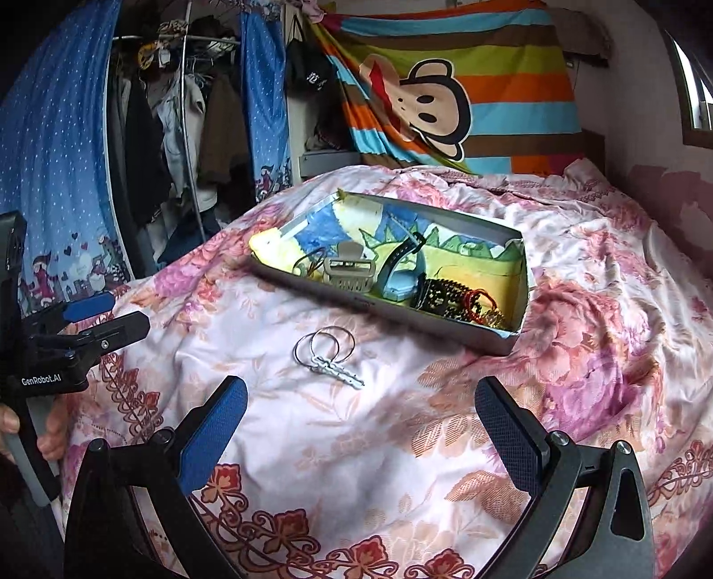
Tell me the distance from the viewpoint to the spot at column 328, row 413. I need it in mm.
198mm, roughly.
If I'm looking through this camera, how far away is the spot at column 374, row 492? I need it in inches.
It's about 5.0in away.
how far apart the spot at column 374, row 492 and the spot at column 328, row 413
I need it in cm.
Roughly 8.1cm in a straight line.
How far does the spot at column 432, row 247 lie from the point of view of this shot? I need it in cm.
40.0cm.
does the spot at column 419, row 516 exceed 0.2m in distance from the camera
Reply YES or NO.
NO
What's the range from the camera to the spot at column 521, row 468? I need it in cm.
Approximately 6.2cm.
